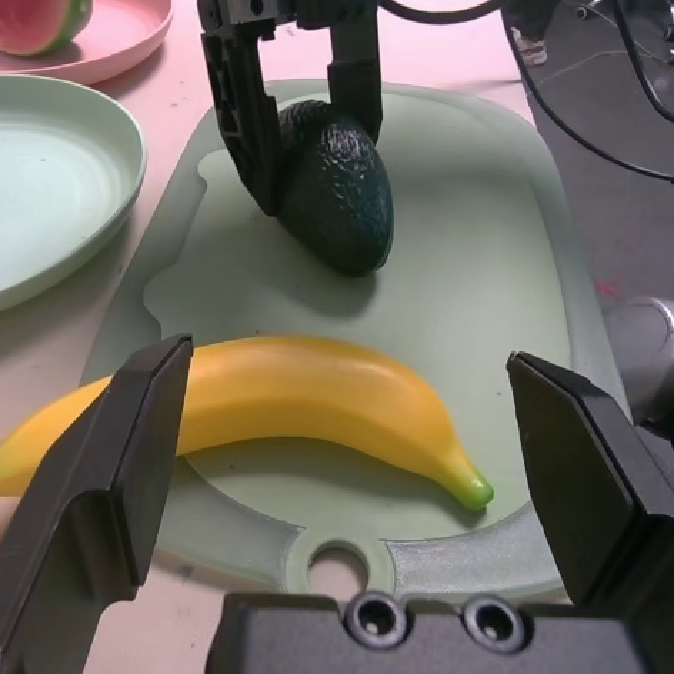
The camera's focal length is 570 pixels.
Query: Does the watermelon lie within pixel columns 0 to width / 2?
Result: yes
Query: Using only one horizontal arrow key, which one, left or right, walks a crosshair from the watermelon onto the avocado?
Result: right
Query: If a photographer sorted just the banana and the watermelon into near and far layers, would the banana go in the background or the foreground?
Result: the foreground
Query: If you moved straight from the lens to each object at the same pace, which trip, to the watermelon or the avocado, would be slower?
Result: the watermelon
